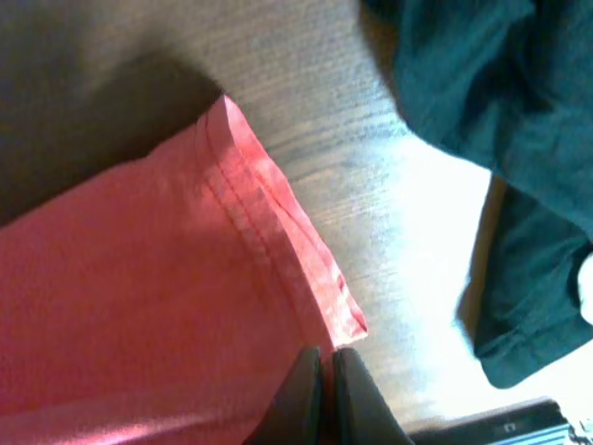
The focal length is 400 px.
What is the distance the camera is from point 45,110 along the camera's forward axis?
0.512 feet

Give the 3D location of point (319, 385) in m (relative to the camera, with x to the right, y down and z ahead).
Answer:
(0.004, 0.030, 0.074)

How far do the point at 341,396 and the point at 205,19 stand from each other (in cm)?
12.8

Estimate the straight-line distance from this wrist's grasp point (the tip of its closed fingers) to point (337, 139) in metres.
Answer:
0.10

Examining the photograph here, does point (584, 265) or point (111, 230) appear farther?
point (584, 265)

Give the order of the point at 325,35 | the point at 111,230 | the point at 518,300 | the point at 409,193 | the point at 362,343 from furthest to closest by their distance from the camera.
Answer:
the point at 362,343 > the point at 518,300 > the point at 409,193 > the point at 111,230 > the point at 325,35

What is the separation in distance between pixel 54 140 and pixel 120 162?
0.02 meters

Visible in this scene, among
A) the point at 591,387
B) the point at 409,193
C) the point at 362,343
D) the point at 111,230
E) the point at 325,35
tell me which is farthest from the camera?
the point at 591,387

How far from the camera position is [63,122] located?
15.9 cm

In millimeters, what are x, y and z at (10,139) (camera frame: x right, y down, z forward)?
(-110, -32, 162)

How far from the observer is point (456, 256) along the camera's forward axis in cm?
22.0

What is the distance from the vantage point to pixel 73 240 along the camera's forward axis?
17.3cm

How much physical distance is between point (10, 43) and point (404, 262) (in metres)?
0.19

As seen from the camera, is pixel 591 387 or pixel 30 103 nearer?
pixel 30 103

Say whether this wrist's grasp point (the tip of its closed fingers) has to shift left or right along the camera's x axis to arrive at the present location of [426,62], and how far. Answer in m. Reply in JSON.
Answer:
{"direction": "right", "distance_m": 0.039}

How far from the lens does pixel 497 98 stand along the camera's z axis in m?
0.15

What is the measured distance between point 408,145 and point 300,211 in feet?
0.19

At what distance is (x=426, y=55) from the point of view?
0.440 ft

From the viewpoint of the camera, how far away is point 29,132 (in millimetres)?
161

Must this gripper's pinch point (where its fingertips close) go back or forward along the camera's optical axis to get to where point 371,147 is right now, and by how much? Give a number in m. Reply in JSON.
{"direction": "forward", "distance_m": 0.079}

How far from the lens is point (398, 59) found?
13.4cm

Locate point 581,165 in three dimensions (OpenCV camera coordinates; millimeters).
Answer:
(117, -24, 155)

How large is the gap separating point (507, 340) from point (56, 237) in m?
0.26

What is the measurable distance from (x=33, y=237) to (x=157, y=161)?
0.219 feet

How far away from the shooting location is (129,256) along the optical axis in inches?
6.70

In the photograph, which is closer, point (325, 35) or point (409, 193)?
point (325, 35)

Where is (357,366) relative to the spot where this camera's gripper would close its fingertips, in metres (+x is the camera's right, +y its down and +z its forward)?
(0.005, -0.005, -0.014)
